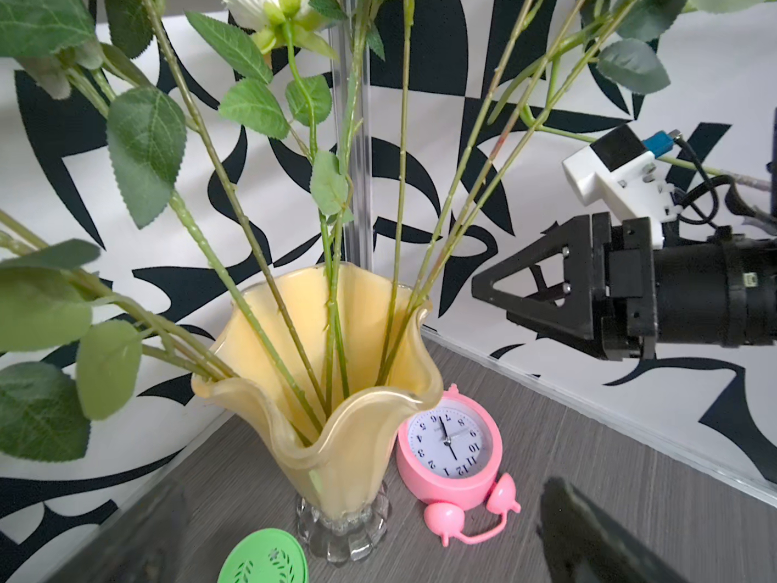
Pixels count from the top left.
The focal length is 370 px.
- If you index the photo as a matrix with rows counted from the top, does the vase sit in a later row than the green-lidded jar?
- No
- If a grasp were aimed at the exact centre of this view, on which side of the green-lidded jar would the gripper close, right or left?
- Right
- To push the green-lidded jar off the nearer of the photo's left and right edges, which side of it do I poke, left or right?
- Right
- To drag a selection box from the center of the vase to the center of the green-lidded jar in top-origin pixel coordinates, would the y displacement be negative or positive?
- Positive
